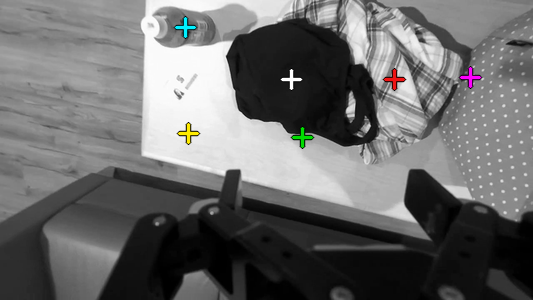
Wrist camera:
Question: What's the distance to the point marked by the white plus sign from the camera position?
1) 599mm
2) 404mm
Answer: 1

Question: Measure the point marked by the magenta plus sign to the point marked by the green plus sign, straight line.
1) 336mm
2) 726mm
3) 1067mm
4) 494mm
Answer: 1

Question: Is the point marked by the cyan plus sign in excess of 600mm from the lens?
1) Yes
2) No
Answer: 2

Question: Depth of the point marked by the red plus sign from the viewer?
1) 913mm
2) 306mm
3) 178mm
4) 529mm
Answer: 4

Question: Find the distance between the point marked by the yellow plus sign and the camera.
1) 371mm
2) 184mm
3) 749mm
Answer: 3

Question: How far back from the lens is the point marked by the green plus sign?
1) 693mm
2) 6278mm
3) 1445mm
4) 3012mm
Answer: 1

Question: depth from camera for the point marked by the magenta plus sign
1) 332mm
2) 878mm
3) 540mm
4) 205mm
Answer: 3

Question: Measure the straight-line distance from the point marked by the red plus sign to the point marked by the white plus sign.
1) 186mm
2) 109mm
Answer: 1

